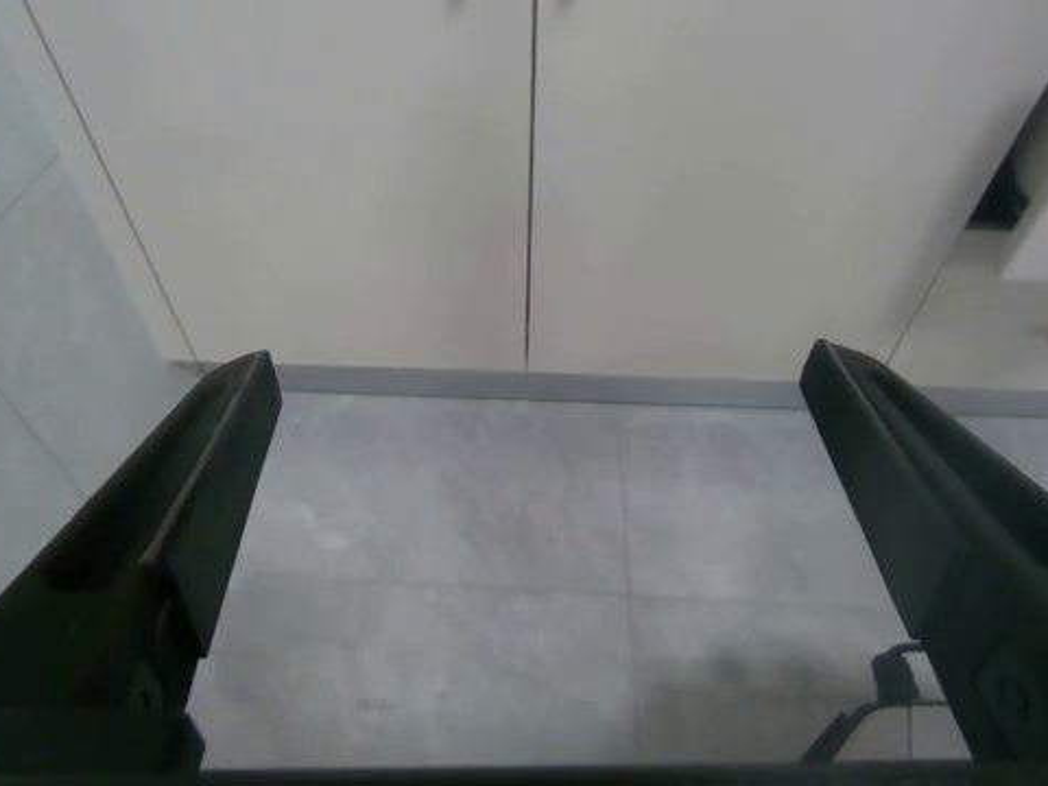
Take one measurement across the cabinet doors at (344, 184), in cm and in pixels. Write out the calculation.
Physical size ≈ 41.0 cm
Edges: (114, 184), (527, 184)
Apparent size = 527 − 114 = 413 px
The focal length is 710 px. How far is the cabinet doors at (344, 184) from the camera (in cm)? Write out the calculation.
Depth = focal length × physical size ÷ apparent size = 710 × 41.0 ÷ 413 = 70.5 cm
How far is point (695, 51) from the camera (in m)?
0.572
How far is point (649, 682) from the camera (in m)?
0.755
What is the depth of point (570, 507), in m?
0.893
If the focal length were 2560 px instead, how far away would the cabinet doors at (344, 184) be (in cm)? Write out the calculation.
Depth = focal length × physical size ÷ apparent size = 2560 × 41.0 ÷ 413 = 254.1 cm
